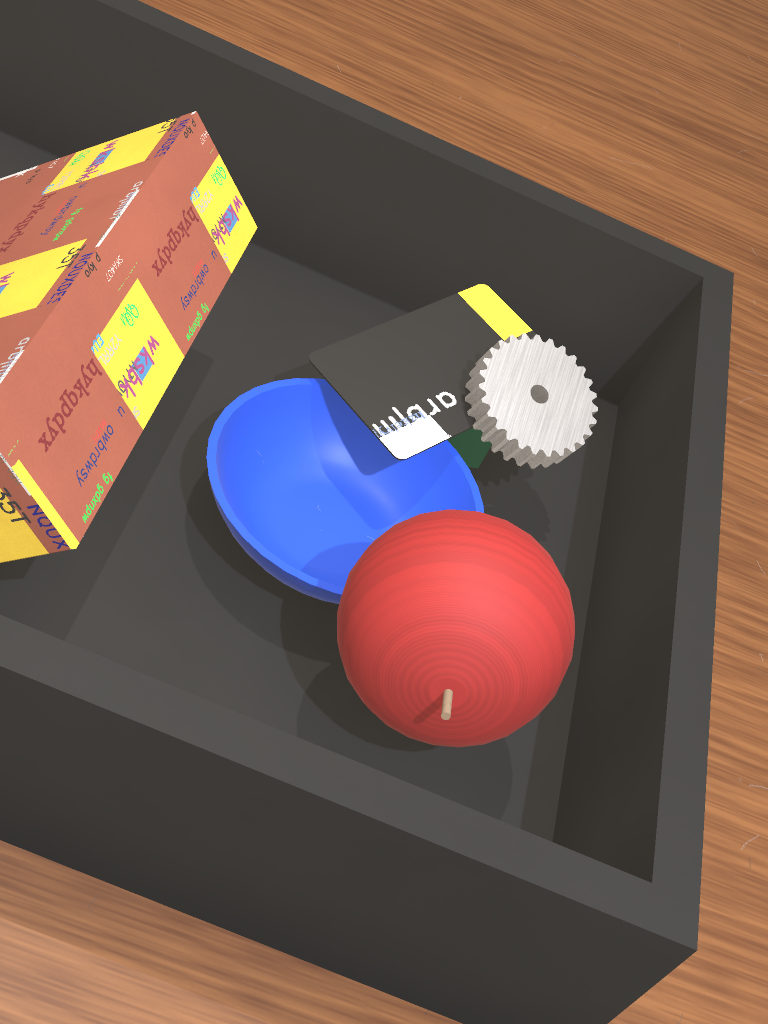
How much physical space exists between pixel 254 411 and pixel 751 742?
21.0 cm

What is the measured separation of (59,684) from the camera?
0.300m

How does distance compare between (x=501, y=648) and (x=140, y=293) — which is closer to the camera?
(x=501, y=648)

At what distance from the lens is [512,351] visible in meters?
0.463

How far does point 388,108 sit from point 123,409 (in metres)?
0.354

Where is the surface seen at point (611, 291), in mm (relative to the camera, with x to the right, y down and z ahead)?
(91, -88, 531)

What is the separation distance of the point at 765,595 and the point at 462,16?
0.415 m

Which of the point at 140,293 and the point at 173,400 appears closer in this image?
the point at 140,293

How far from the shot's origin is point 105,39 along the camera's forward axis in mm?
506

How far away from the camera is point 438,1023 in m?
0.359

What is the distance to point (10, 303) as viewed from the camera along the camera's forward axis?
367 millimetres

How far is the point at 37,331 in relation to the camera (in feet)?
1.123

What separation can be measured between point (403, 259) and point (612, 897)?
303 mm

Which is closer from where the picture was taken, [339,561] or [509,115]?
[339,561]

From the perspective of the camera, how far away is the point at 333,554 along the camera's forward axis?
0.448 meters

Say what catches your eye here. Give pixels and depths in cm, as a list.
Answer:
- gear [531,401]: 45.9 cm
- bowl [319,483]: 46.8 cm

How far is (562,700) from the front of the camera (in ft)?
1.466

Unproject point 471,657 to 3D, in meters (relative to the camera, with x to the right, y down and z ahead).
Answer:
(0.023, 0.039, 0.352)
